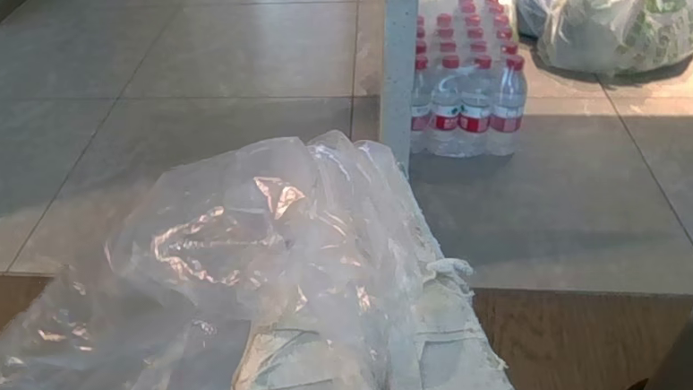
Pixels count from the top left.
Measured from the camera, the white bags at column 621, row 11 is 1.42 m away.
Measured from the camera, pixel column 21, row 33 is 1.81 m away.
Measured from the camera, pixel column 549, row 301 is 0.96 m away.
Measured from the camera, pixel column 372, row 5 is 1.90 m away.
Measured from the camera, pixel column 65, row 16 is 1.91 m away.
